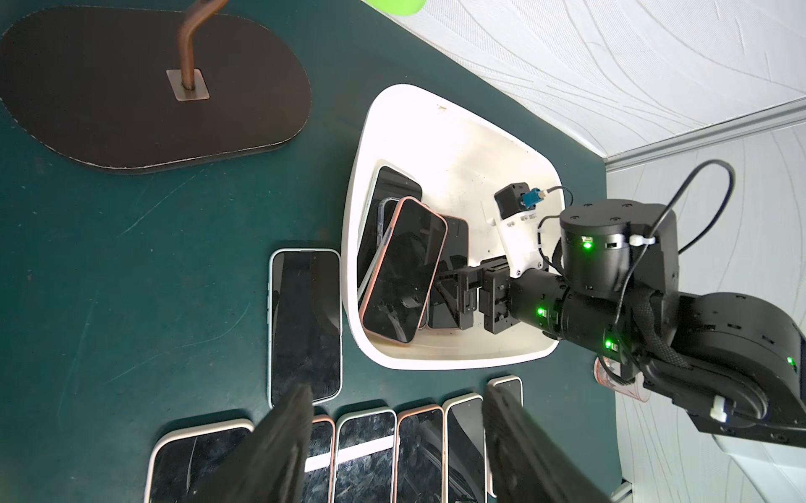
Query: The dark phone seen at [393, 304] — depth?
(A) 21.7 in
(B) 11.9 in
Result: B
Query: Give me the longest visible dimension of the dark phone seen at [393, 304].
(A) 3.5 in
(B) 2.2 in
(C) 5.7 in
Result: C
